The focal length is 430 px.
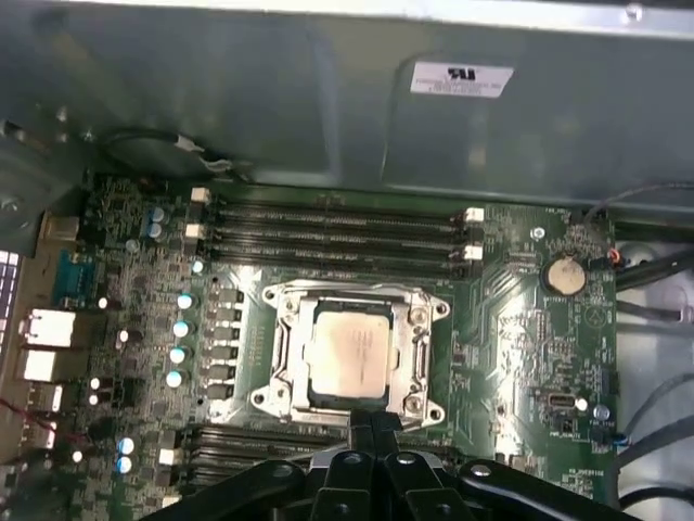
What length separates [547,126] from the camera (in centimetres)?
16.4

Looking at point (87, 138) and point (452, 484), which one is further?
point (87, 138)

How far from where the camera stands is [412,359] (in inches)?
9.07

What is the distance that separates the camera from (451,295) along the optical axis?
0.794ft

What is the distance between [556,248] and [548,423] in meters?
0.10

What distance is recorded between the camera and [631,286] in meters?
0.25

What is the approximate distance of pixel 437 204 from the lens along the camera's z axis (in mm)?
247

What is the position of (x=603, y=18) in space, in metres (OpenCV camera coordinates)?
(0.060, -0.058, 0.099)

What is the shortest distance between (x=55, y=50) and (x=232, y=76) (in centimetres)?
5.3

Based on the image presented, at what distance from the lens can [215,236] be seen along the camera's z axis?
24.3 centimetres

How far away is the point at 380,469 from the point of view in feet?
0.40

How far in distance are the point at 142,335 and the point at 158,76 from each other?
0.487ft

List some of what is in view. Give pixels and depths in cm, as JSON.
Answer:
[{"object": "cpu", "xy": [345, 352], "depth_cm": 23.0}, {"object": "green motherboard", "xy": [510, 315], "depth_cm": 23.9}]

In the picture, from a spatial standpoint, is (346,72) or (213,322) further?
(213,322)

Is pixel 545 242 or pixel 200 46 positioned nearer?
pixel 200 46

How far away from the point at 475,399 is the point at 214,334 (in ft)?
0.48

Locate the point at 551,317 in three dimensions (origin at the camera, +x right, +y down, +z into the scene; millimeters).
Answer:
(115, 28, 239)

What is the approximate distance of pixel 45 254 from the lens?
0.22 metres
